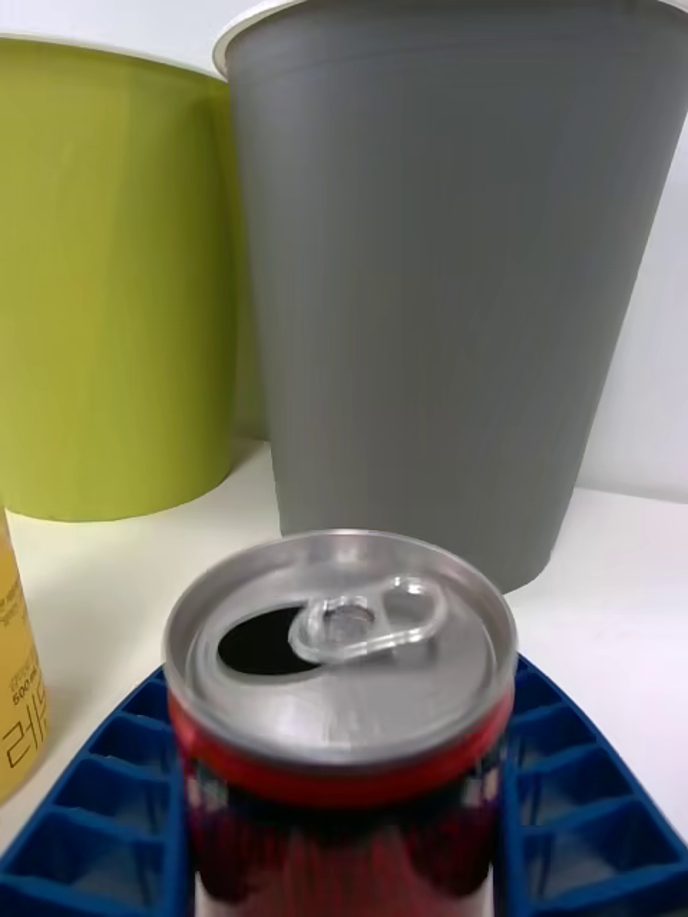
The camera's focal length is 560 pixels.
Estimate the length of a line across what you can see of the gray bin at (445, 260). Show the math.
Physical size ≈ 15.9 cm
Opposite edges: (254, 295), (629, 295)
Apparent size = 629 − 254 = 375 px
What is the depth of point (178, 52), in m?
0.38
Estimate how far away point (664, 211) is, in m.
0.32
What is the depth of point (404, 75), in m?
0.17
